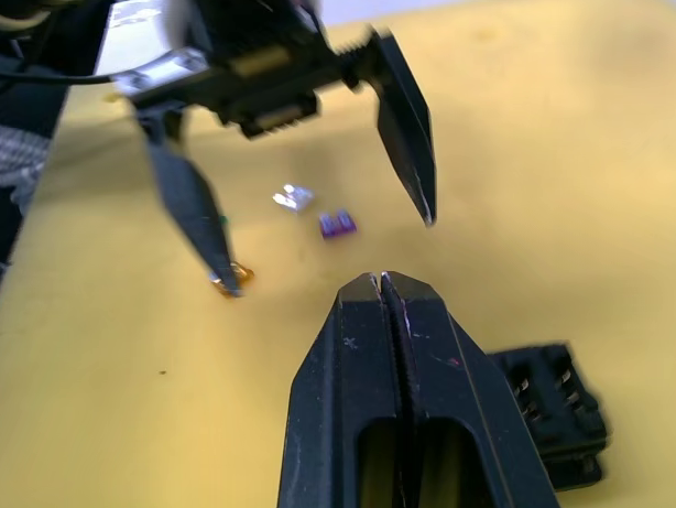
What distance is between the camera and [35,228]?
255mm

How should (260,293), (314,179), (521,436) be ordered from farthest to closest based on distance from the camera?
(314,179), (260,293), (521,436)

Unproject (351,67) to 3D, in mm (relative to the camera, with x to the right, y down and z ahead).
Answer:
(5, -76, 174)

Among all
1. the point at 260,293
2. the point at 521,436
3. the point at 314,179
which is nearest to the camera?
the point at 521,436

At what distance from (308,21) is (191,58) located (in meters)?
0.045

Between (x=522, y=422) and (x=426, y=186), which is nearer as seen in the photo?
(x=522, y=422)

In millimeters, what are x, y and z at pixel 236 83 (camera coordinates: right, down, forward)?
(-39, -64, 162)

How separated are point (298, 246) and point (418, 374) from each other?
0.172 meters

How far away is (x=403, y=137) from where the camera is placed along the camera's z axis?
0.515 feet

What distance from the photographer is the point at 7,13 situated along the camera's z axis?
0.237 m

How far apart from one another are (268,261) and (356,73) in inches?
4.03

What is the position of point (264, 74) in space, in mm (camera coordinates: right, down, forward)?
(-28, -68, 162)

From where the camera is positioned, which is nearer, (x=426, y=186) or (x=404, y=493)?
(x=404, y=493)

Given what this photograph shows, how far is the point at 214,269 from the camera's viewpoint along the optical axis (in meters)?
0.145

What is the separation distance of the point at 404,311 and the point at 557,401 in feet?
0.328

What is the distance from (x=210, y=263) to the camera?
5.71 inches

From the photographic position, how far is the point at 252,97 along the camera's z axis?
173mm

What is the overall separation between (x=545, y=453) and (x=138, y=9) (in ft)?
1.828

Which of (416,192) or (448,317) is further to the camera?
(416,192)

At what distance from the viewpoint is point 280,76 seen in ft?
0.545

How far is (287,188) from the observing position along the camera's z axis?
0.841 ft

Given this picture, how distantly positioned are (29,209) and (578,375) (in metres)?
0.307

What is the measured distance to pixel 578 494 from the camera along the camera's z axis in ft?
0.491
